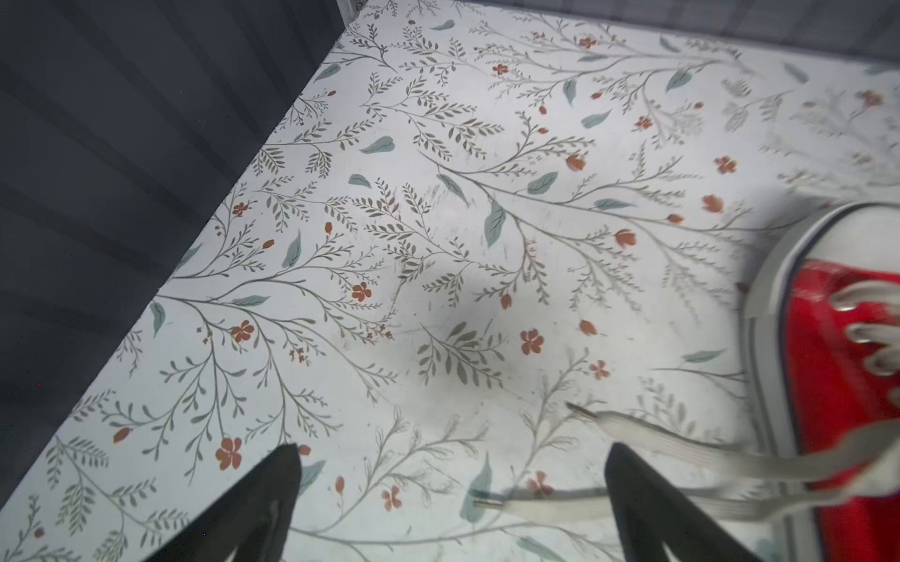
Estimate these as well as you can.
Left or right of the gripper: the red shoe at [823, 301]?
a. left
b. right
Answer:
b.
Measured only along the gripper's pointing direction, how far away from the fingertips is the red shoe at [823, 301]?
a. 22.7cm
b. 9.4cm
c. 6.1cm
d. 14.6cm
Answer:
b.
